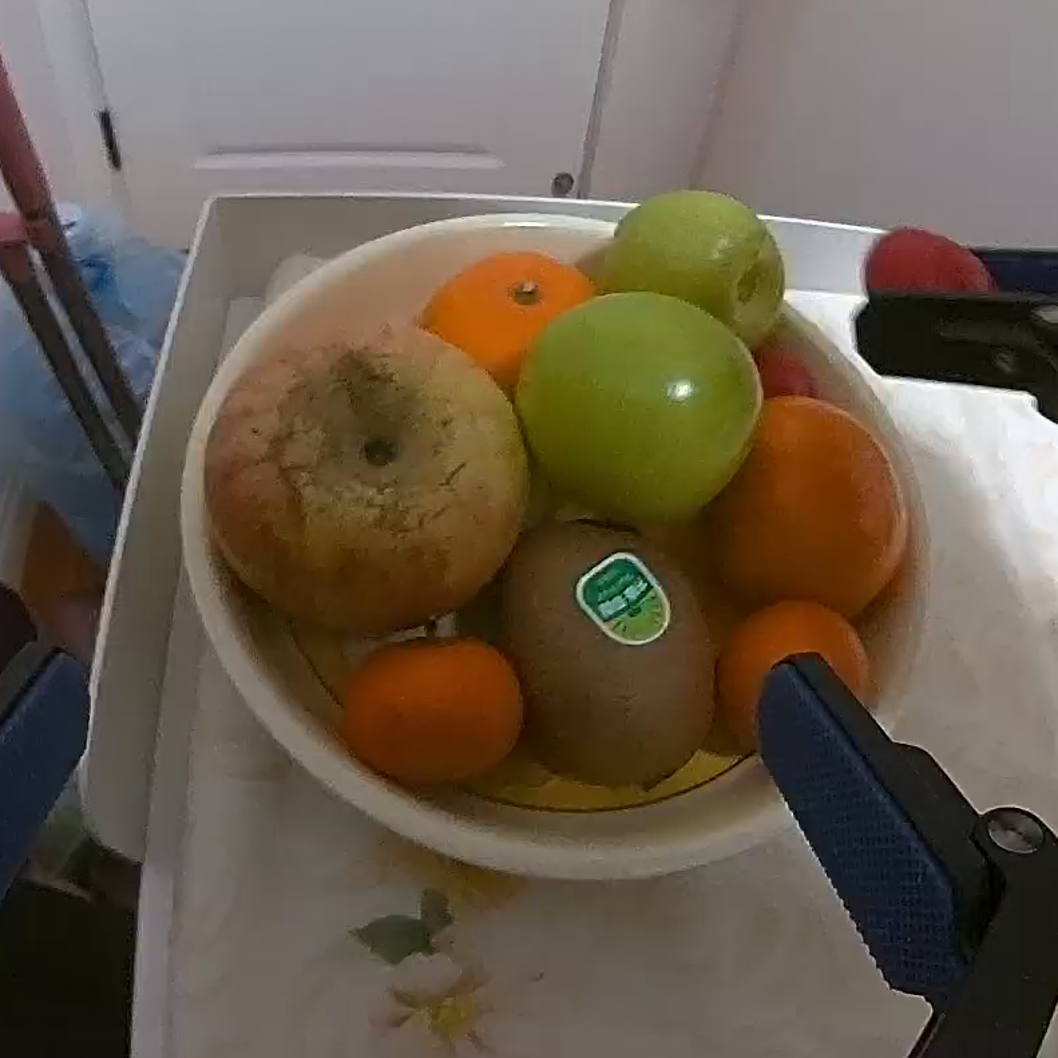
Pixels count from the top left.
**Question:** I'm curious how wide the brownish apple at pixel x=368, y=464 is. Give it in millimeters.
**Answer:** 70 mm

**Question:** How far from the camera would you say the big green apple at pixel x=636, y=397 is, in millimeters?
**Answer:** 172 mm

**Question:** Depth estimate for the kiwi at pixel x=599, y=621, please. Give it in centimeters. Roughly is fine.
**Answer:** 17 cm

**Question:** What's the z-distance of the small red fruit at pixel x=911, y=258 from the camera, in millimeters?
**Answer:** 161 mm

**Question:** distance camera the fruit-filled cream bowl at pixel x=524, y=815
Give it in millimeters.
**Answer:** 165 mm

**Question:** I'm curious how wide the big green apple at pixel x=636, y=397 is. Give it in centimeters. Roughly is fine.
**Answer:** 5 cm

